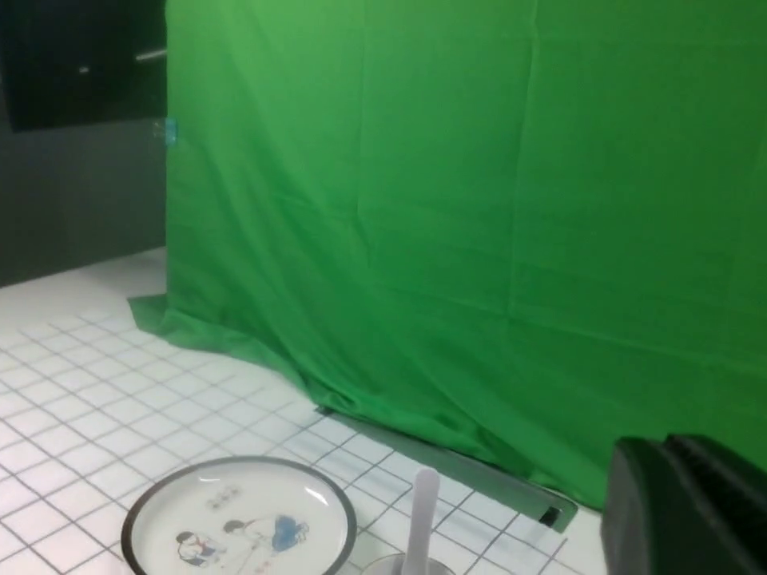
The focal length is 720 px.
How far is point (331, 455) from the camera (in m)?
0.733
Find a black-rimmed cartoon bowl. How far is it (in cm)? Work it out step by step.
Location: (248, 516)
Opposite edges: (128, 515), (354, 515)
Apparent size = 354 - 128 = 226 px
Actual size ~ 18.5 cm
Distance from the camera = focal length * actual size / apparent size = 720 * 18.5 / 226 = 58.9 cm
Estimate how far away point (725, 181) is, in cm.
57.8
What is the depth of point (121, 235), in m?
1.662
